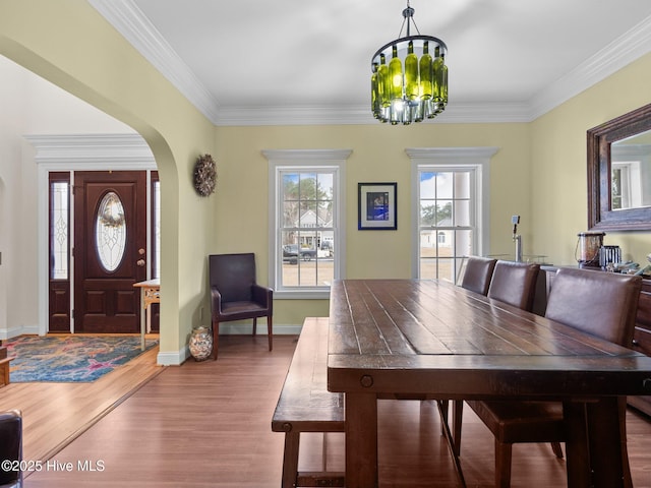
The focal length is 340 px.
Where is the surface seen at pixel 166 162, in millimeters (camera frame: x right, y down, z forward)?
(-1527, -785, 3217)

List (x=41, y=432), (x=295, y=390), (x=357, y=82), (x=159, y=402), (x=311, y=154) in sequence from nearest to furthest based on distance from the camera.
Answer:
1. (x=295, y=390)
2. (x=41, y=432)
3. (x=159, y=402)
4. (x=357, y=82)
5. (x=311, y=154)

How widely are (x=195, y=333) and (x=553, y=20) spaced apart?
4.11 metres

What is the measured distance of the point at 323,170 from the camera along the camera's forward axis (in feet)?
14.0

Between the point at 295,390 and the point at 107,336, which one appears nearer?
the point at 295,390

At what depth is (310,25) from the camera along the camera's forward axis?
257 centimetres

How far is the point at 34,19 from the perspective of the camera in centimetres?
168

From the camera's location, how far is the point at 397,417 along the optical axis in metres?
2.33

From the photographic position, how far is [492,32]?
8.68ft

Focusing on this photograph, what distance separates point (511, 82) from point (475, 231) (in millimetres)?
1700

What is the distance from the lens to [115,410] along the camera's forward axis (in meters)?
2.43

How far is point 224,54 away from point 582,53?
3.19 meters

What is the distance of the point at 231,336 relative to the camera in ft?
13.8

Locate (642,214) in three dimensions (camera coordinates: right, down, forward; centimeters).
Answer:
(244, -23, 259)

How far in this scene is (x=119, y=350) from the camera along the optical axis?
12.3 feet

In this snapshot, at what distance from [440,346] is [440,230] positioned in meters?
3.37

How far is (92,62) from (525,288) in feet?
9.80

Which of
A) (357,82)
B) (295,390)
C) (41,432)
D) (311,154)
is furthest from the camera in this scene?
(311,154)

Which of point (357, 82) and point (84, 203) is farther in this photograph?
point (84, 203)

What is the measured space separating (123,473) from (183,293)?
1801 millimetres

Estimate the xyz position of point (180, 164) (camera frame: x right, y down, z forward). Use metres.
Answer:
(-1.43, -0.79, 3.31)

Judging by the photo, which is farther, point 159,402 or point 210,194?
point 210,194

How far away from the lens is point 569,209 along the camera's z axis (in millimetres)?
3443
